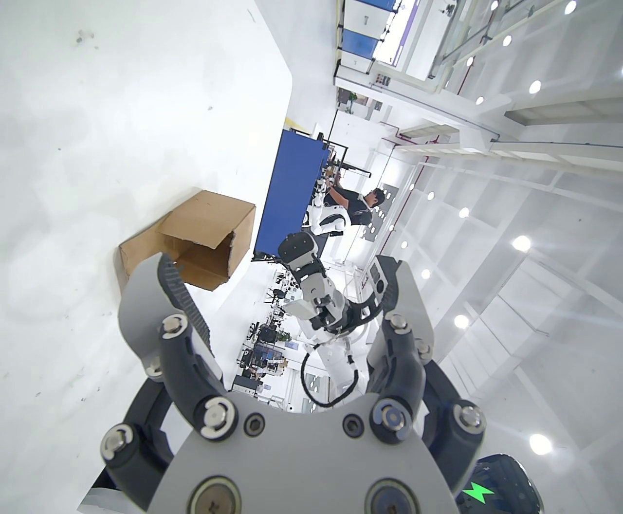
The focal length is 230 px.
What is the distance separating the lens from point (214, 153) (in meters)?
0.334

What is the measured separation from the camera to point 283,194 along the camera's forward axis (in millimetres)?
1123

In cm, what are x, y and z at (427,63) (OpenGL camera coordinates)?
(281.1, 452.9, -495.2)

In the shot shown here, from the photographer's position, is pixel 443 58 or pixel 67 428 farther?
pixel 443 58

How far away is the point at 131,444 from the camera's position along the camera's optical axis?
2.47 inches

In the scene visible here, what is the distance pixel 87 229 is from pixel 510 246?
267.67 inches

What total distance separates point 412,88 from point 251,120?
21.411 feet

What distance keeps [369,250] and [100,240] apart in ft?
26.201

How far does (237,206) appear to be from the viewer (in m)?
0.318

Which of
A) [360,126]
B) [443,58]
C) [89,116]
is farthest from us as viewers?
[360,126]

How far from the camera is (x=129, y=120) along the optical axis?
17.6cm

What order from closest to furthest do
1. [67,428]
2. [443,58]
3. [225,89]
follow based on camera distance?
[67,428] < [225,89] < [443,58]

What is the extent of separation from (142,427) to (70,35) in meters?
0.202

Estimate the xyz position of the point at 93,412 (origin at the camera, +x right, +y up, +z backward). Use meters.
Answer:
(-0.232, -0.164, -0.237)

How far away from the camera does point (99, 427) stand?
0.836ft

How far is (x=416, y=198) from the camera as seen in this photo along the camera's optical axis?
732.2cm

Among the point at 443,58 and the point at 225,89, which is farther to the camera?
the point at 443,58

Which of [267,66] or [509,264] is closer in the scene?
[267,66]

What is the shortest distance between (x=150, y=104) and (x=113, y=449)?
0.242 m

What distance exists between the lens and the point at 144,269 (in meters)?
0.089

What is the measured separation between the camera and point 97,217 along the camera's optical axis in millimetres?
177

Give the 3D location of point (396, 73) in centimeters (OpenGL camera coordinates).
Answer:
(211.9, 432.4, -506.6)

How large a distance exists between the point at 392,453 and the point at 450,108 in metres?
6.973
